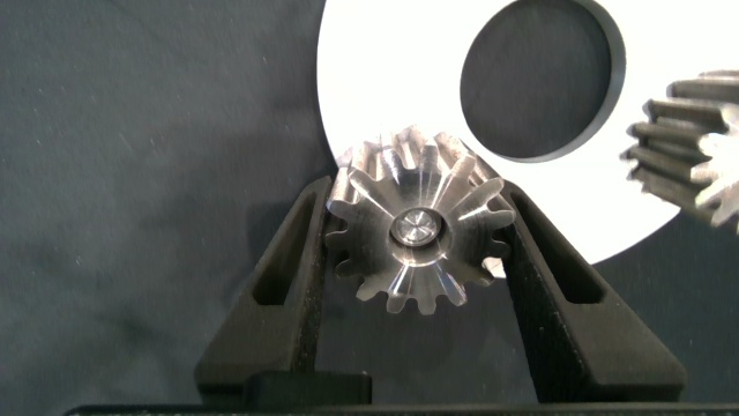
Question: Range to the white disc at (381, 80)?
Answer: 11.7 centimetres from the camera.

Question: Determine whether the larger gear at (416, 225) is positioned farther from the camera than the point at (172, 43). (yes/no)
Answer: No.

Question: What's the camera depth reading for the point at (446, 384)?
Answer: Estimated at 17.1 centimetres.

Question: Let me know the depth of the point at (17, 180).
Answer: Its depth is about 14.3 centimetres.

